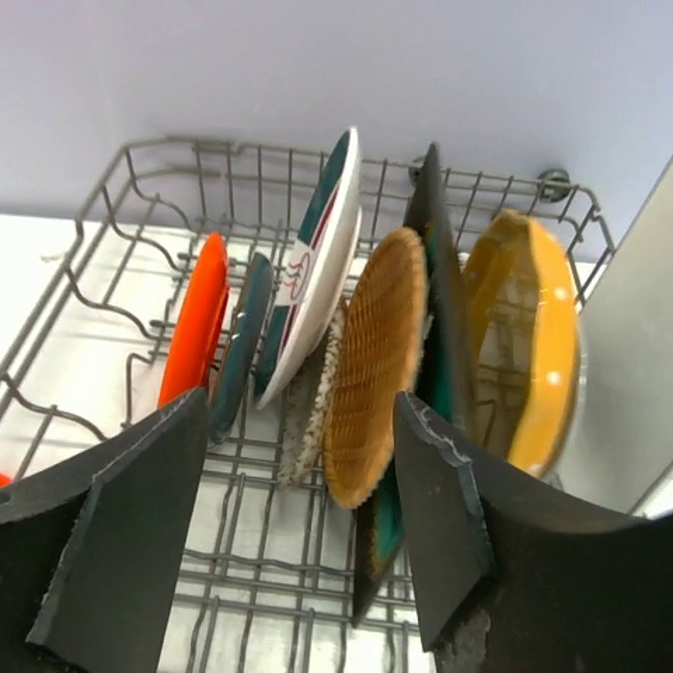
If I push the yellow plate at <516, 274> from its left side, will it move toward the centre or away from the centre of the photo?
away from the centre
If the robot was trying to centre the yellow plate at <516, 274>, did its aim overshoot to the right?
no
